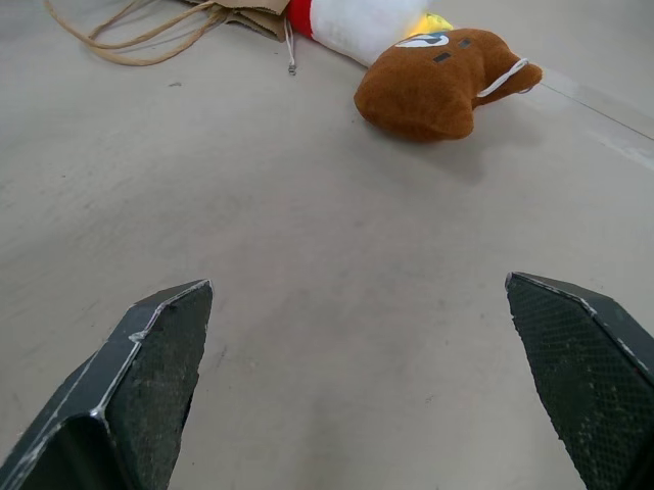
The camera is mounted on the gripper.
Operator: Give me the range from the camera to the point at 401,162.
(A) 261 mm
(B) 533 mm
(C) 128 mm
Robot: A
Operator: Say which is nearer to the lens: the point at 281,364 or the point at 93,161.
(A) the point at 281,364
(B) the point at 93,161
Robot: A
Operator: Next: the point at 461,191 or the point at 125,242, which is closer to the camera?
(A) the point at 125,242
(B) the point at 461,191
Robot: A
Operator: What's the distance from my viewpoint to the point at 511,298?
(A) 55 mm
(B) 104 mm
Robot: B
Operator: What is the depth value of the point at 325,398?
(A) 167 mm
(B) 91 mm
Robot: A
Operator: If I drew a straight line from the point at 461,191 to the point at 281,364, how long would it be?
(A) 342 mm
(B) 230 mm
(C) 103 mm
(D) 154 mm
Robot: D
